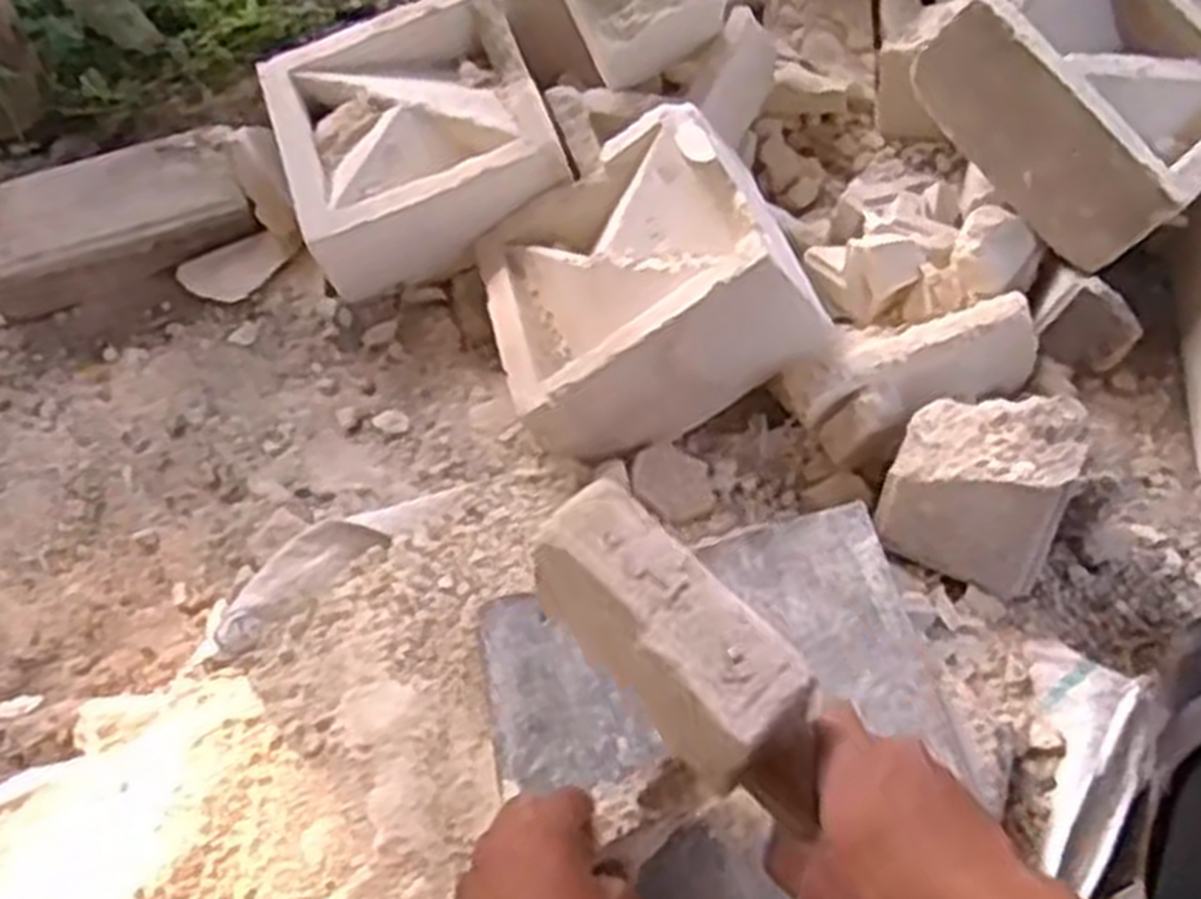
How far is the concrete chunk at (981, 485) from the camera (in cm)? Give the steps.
Edges: (1067, 397), (985, 591)
True size ≈ 13.4 cm
Size in the image = √((1067 - 985)² + (591 - 397)²) = 211 px
Focal length ≈ 1220 px
Distance = focal length × true size / size in the image = 1220 × 13.4 / 211 = 77.5 cm
